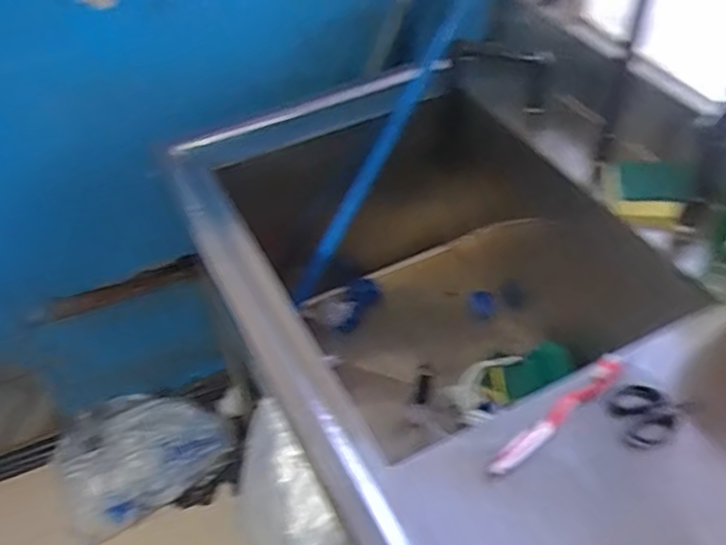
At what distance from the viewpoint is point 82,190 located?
1618mm

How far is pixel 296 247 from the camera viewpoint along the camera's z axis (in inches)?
46.38

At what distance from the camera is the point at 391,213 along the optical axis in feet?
4.225

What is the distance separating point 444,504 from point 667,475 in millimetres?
207

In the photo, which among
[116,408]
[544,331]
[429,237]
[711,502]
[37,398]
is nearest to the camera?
[711,502]

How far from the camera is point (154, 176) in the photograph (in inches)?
57.36

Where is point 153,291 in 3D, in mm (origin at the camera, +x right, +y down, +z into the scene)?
(-492, 45, 1577)

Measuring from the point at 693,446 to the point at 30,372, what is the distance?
177.2cm

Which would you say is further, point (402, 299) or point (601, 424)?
point (402, 299)

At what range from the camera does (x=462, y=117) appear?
119.7 cm

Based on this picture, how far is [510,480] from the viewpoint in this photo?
62.6cm

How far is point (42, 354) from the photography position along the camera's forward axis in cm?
182.6

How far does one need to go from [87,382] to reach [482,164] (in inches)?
49.83

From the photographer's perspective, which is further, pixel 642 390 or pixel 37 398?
pixel 37 398

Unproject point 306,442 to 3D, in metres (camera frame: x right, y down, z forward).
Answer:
(-0.056, 0.166, 0.659)

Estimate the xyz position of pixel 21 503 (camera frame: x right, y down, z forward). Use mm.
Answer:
(-742, 502, 1448)

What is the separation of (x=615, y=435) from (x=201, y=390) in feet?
4.529

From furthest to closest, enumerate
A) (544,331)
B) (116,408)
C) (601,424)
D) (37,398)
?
(37,398) > (116,408) > (544,331) > (601,424)

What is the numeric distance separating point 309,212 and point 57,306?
2.808 ft

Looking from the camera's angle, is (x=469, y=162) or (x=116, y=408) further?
(x=116, y=408)

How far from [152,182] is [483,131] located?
2.367ft

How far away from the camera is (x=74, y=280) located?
1.642 meters

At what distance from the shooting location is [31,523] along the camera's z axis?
4.723ft
